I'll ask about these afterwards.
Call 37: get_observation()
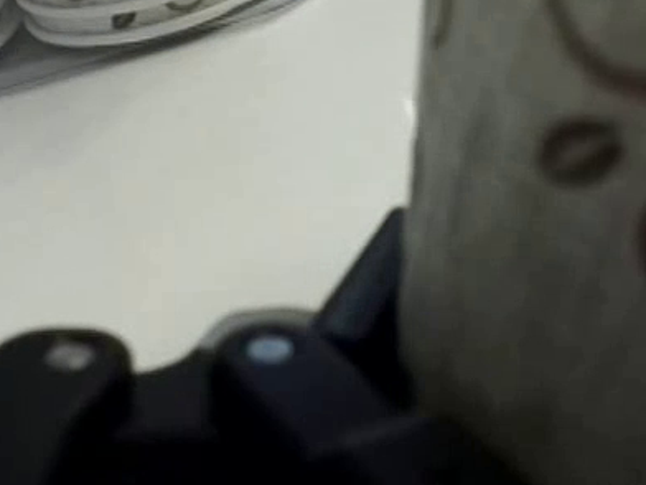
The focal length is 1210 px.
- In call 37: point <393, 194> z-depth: 263 mm.
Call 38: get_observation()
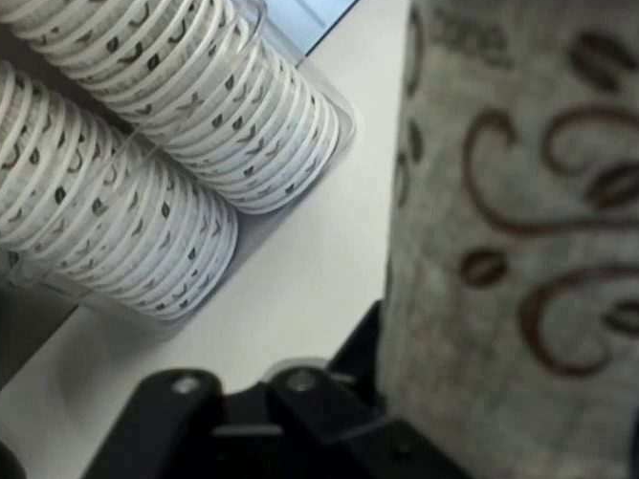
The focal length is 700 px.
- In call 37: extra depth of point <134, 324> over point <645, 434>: 156 mm.
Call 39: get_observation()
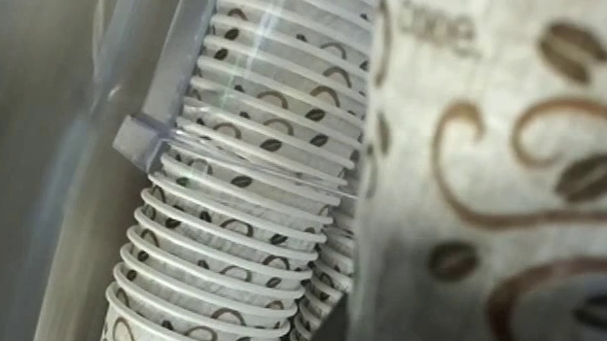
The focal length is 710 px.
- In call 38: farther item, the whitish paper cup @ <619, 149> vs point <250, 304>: Point <250, 304>.
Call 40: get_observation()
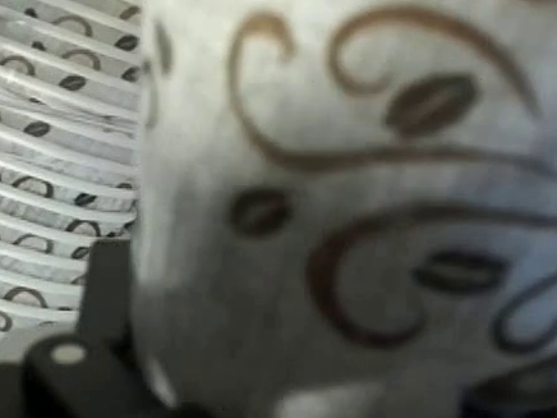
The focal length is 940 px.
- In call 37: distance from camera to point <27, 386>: 116 mm.
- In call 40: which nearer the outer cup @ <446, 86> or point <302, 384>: The outer cup @ <446, 86>.
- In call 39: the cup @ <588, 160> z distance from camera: 77 mm.
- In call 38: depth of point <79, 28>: 331 mm.
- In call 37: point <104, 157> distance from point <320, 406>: 216 mm.
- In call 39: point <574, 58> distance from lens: 73 mm.
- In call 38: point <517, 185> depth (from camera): 80 mm.
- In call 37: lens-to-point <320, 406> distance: 110 mm.
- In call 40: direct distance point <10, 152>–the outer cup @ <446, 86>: 243 mm.
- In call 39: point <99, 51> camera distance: 393 mm.
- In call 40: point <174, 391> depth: 122 mm.
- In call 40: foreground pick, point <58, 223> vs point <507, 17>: Point <507, 17>.
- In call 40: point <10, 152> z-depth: 308 mm.
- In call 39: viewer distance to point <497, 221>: 84 mm.
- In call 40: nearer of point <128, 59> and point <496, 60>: Point <496, 60>.
